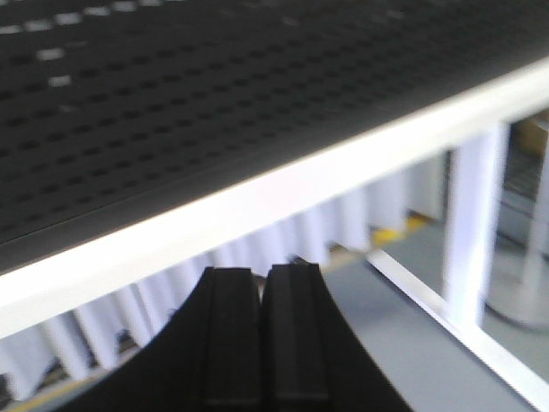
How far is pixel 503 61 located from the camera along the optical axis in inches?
17.62

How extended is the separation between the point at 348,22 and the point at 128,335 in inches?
44.71

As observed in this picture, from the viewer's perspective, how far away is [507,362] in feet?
3.690

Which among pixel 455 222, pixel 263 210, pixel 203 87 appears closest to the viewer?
pixel 203 87

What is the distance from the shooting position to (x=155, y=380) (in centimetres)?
7.3

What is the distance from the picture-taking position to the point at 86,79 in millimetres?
261

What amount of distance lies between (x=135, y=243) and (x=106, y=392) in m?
0.257

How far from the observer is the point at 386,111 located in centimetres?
39.8

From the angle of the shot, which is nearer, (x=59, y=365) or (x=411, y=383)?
(x=411, y=383)

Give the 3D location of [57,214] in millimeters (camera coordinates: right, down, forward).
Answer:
(-144, 6, 292)

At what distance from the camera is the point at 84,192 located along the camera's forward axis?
29.4cm

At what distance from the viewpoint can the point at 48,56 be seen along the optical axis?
0.806 feet

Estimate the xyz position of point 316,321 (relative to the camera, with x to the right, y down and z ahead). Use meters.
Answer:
(0.009, 0.023, 0.092)

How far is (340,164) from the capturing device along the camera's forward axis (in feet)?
1.247

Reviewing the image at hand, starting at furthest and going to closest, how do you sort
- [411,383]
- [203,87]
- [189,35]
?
[411,383] > [203,87] > [189,35]

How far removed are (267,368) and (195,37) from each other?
9.78 inches

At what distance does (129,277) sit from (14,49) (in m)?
0.163

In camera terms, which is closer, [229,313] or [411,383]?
[229,313]

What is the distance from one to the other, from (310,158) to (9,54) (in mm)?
231

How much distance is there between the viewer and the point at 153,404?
6.8 centimetres

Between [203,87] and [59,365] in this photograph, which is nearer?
[203,87]

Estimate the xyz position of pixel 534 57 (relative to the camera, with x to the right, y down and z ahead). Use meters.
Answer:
(0.272, -0.157, 0.470)

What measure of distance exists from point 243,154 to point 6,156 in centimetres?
15.9
